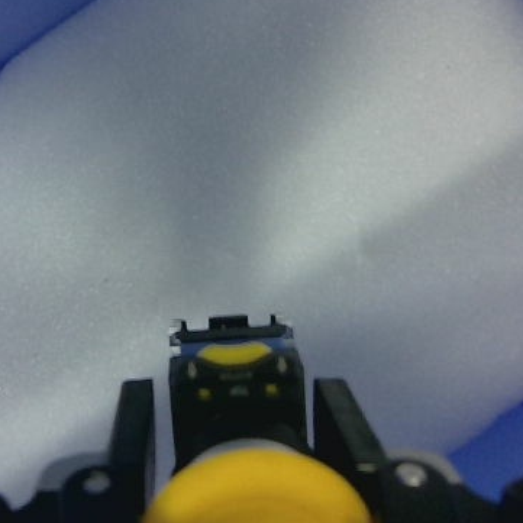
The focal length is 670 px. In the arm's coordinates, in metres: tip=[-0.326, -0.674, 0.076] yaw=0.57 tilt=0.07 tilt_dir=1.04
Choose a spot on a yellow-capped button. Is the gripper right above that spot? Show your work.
Yellow-capped button: pixel (238, 488)
Spot straight below the gripper: (208, 335)
Offset right in the picture: about -0.006 m, ignoring height (the point only appears right of the landing spot because of the viewpoint)
Offset up in the picture: about 0.011 m, ignoring height (the point only appears below the landing spot because of the viewpoint)
Picture right, in the arm's axes = (cos(yaw), sin(yaw)) = (cos(0.57), sin(0.57)) = (0.842, 0.540)
Picture up, in the arm's axes = (-sin(yaw), cos(yaw)) = (-0.540, 0.842)
Move = offset right * picture right + offset up * picture up = -0.006 * (0.842, 0.540) + 0.011 * (-0.540, 0.842) = (-0.011, 0.006) m
Target = tip + move = (-0.326, -0.674) + (-0.011, 0.006) = (-0.337, -0.668) m
Distance to move = sqrt((-0.011)^2 + 0.006^2) = 0.013 m
Lined up (within 0.02 m)? 0.013 < 0.02, so yes
